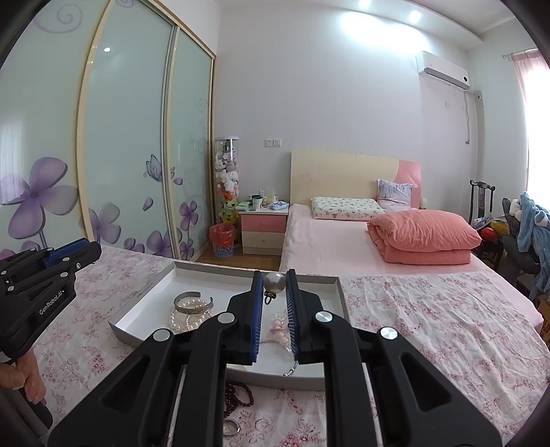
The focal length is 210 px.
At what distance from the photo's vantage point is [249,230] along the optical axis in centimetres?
205.6

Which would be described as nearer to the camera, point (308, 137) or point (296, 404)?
point (296, 404)

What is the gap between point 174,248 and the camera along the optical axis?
63.77 inches

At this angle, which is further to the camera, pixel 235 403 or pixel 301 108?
pixel 301 108

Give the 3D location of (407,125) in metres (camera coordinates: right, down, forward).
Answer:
(1.505, -1.108, 1.867)

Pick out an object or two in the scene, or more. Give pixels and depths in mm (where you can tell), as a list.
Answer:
- ring (231, 428)
- silver ball (274, 283): 123 mm
- silver cuff (192, 297): 337 mm
- bedspread (429, 327): 244 mm

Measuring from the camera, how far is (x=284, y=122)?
2060mm

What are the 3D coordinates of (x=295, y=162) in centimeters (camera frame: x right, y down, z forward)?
(21.9, -61.8, 210.4)

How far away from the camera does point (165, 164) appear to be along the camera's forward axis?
1.42m

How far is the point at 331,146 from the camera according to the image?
2.07 m

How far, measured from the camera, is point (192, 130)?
1.76m

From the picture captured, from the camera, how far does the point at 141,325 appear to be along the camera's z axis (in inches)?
10.08

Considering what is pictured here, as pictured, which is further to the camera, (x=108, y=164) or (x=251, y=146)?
(x=251, y=146)

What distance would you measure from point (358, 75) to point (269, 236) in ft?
6.62

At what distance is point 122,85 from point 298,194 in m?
1.86

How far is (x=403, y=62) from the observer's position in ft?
5.31

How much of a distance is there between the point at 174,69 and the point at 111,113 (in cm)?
78.6

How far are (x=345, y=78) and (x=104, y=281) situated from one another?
2.53 m
